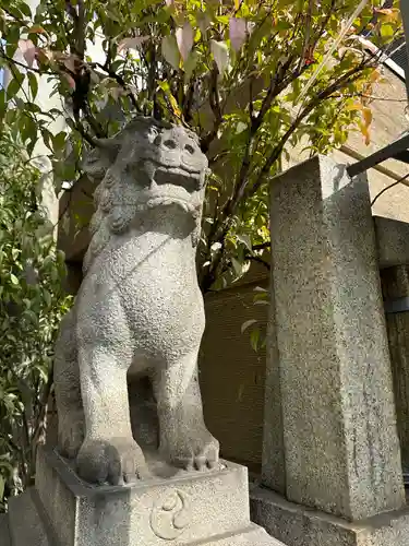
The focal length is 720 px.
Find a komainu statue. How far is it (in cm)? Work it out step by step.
Pixel: (136, 308)
Endpoints: (120, 482), (153, 121)
Size in the image = √((153 − 120)² + (482 − 121)²) = 363 px
Real size ≈ 76.0 cm
Depth = focal length × real size / size in the image = 720 × 76.0 / 363 = 150.7 cm
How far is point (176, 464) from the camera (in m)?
1.455
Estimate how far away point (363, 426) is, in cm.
160.3
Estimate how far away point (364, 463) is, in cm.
158.6
